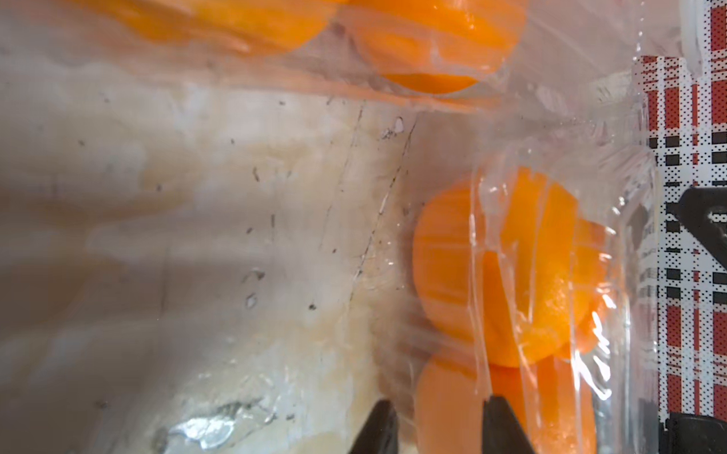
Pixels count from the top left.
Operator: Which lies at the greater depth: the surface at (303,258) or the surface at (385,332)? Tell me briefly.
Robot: My answer is the surface at (385,332).
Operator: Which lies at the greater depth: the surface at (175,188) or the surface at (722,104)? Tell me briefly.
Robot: My answer is the surface at (722,104).
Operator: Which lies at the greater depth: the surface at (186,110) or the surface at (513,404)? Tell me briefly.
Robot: My answer is the surface at (513,404).
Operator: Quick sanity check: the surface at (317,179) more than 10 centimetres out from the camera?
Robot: Yes.
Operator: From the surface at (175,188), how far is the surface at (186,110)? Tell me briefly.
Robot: Looks like 1.9 centimetres.
